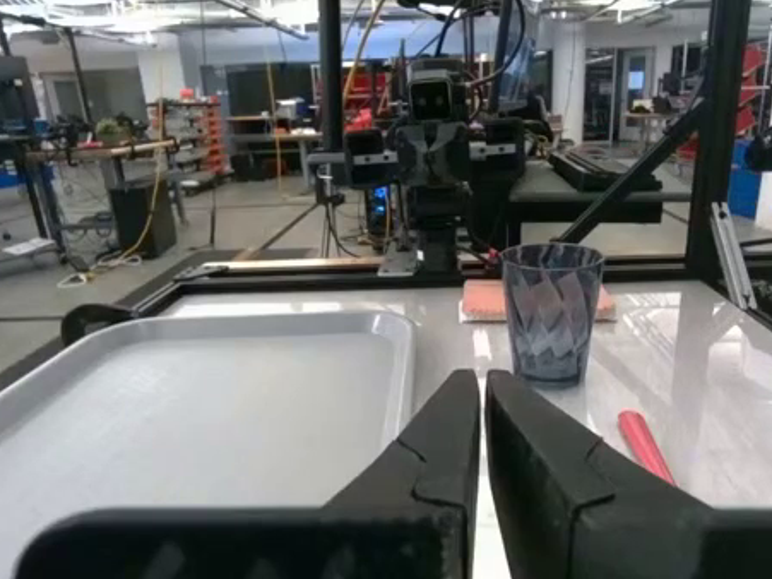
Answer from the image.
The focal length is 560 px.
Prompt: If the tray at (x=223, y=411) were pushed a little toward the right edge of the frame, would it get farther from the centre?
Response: No.

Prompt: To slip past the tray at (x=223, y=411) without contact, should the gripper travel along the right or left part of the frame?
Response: Right.

